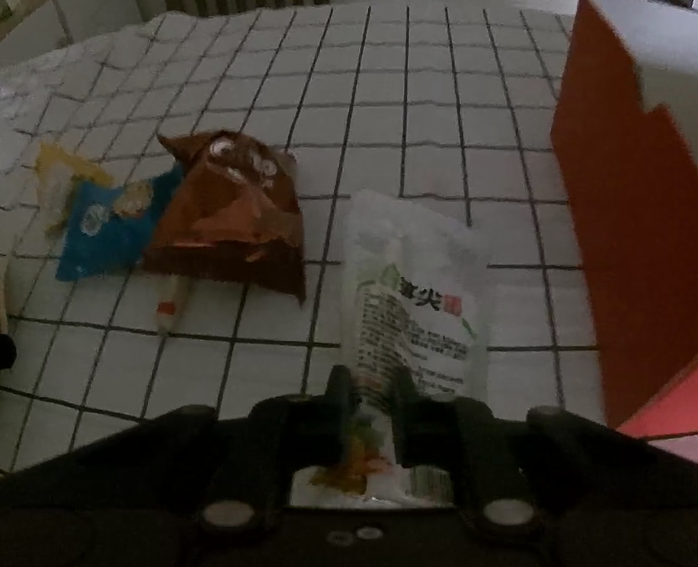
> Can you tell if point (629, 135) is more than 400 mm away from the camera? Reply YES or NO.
NO
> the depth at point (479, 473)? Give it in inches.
Somewhere near 2.6 in.
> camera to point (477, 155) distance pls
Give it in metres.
The depth is 0.282 m.
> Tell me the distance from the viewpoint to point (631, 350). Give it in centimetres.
It's 16.2 cm away.
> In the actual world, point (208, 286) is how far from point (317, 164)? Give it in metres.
Somewhere around 0.104 m.
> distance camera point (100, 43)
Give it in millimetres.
449 mm or so.
